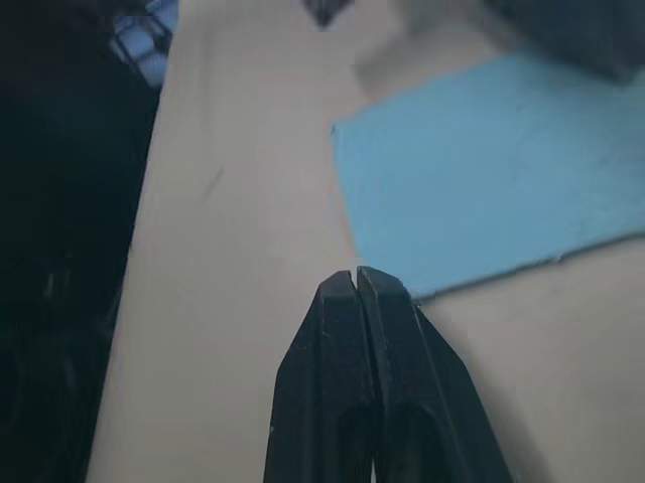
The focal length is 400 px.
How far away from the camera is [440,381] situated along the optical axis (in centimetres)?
6.1

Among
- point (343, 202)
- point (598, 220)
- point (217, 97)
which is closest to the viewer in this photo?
point (598, 220)

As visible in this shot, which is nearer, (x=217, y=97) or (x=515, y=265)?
(x=515, y=265)

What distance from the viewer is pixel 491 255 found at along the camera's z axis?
0.098 m

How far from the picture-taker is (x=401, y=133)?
132 mm

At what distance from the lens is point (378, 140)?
13.5cm

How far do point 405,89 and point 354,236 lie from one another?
6.3 centimetres

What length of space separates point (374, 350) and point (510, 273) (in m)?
0.048

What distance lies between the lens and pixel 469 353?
9.1cm

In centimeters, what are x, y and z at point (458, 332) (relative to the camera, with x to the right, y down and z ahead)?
(3.2, 2.2, 9.4)

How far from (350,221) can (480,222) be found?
0.126ft

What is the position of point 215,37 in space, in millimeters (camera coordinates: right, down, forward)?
(-64, -120, 234)

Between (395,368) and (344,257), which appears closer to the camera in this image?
(395,368)

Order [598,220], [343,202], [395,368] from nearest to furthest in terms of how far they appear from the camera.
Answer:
1. [395,368]
2. [598,220]
3. [343,202]

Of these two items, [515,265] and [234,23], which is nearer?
[515,265]

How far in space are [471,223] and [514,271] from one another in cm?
1.7

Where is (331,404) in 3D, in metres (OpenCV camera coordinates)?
(0.001, 0.024, 0.058)

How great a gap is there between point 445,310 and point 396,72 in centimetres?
9.7

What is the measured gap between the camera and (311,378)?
62mm

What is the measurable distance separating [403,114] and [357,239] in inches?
2.00

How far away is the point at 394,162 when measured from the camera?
0.416ft

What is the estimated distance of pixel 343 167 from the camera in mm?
136

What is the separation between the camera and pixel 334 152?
0.142m
